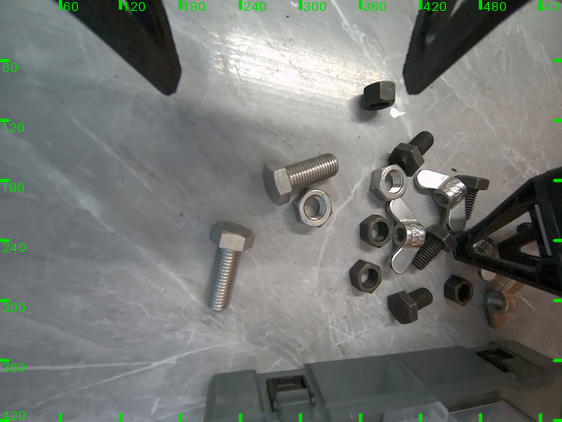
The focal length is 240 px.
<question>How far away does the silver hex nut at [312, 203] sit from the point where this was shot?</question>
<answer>Around 17.2 cm.</answer>
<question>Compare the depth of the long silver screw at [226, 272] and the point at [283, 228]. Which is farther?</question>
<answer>The point at [283, 228].</answer>
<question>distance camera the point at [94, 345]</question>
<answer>Around 14.8 cm.</answer>
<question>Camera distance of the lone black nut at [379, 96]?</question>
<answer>Around 15.7 cm.</answer>
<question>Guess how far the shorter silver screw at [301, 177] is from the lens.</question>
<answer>Around 15.1 cm.</answer>
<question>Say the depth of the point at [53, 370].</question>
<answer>Around 14.5 cm.</answer>
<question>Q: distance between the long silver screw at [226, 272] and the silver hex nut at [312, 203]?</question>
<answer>Around 7.4 cm.</answer>
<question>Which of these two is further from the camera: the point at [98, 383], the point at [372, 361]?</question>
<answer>The point at [372, 361].</answer>
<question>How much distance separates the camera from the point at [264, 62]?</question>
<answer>Around 15.9 cm.</answer>
